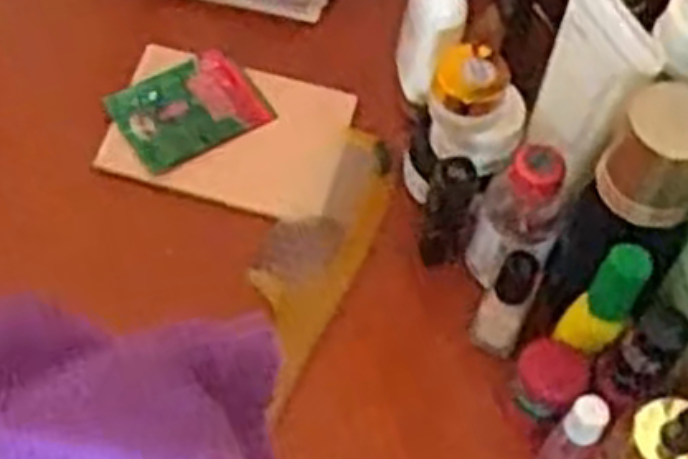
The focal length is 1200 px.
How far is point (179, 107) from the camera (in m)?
0.650
